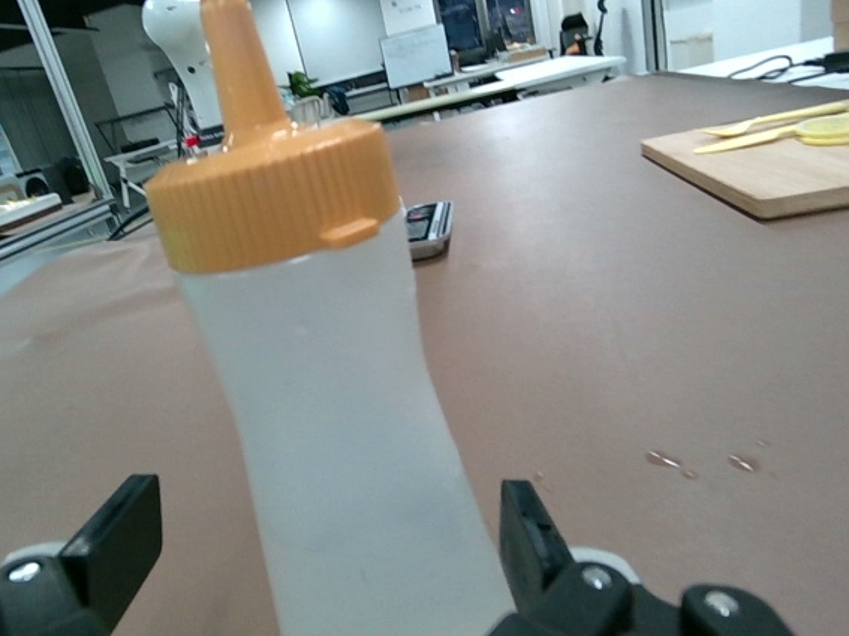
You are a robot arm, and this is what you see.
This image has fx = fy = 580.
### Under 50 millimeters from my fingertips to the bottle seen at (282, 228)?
No.

